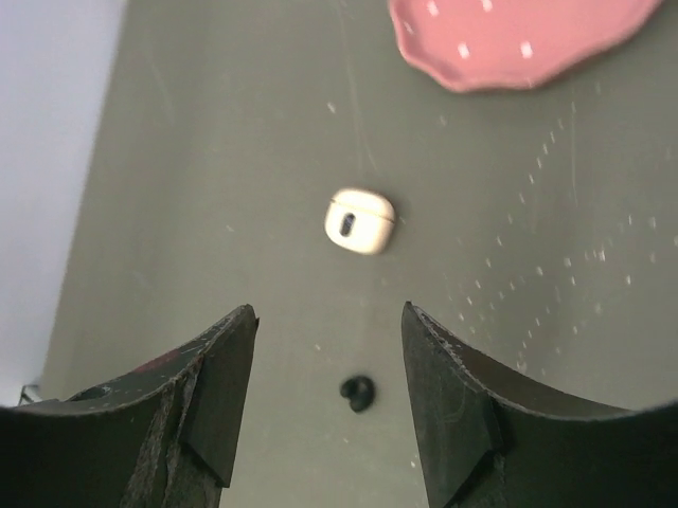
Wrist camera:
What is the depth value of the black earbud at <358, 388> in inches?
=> About 11.9 inches
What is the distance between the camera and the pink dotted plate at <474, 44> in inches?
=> About 11.3 inches
